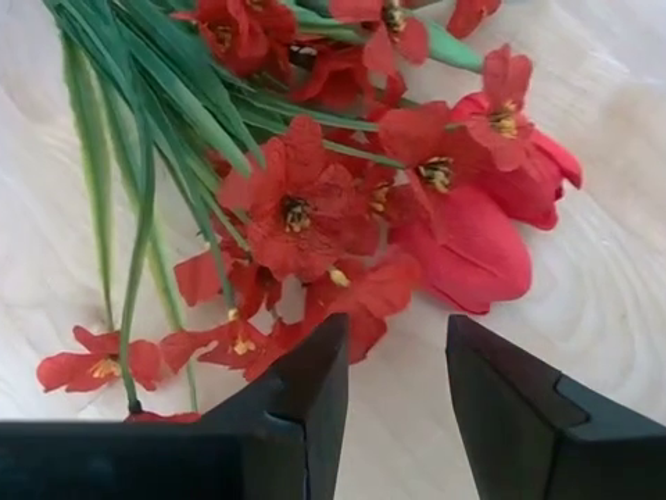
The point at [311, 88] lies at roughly 0.144 meters from the camera.
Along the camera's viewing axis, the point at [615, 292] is 0.149 meters out.
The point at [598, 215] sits 0.154 meters from the camera.
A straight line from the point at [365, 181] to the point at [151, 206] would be 0.080 meters long.
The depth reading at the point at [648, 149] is 0.157 meters.
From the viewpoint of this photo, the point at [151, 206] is 0.165 meters away.
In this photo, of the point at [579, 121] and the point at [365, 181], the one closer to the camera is the point at [365, 181].
